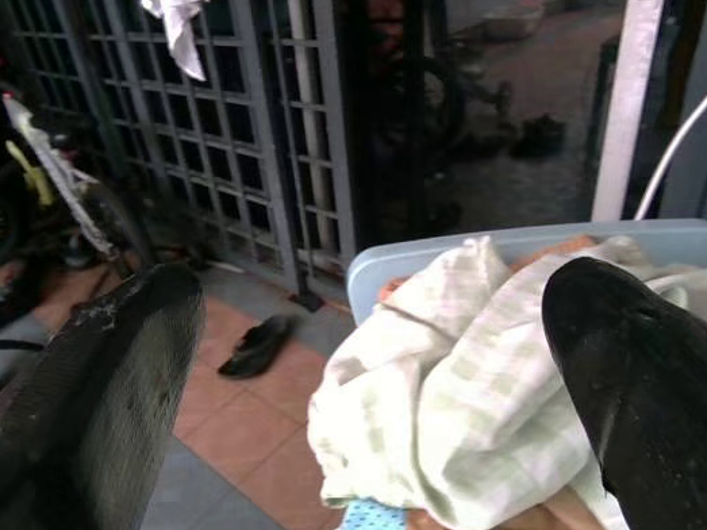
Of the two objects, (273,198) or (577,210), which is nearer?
(577,210)

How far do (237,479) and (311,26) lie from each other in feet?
3.080

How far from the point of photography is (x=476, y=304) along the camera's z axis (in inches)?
14.43

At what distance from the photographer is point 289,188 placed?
4.512ft

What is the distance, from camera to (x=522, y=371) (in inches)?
11.31

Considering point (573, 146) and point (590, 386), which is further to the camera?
point (573, 146)

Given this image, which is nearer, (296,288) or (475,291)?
(475,291)

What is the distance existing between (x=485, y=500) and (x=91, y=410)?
0.265 m

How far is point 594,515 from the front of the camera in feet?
0.969

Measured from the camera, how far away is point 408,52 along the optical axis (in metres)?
1.185

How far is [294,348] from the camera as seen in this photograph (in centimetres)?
134.9

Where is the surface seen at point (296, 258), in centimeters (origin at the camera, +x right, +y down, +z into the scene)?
(-15.0, -1.6, 145.1)

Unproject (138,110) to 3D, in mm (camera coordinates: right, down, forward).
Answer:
(-613, -442, 1545)

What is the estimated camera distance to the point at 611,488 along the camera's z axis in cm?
8.3

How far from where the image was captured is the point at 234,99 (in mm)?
1339

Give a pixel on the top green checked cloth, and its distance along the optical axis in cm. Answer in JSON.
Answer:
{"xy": [473, 392], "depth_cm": 29.5}

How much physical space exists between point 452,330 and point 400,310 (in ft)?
0.146

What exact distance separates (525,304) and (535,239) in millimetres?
242
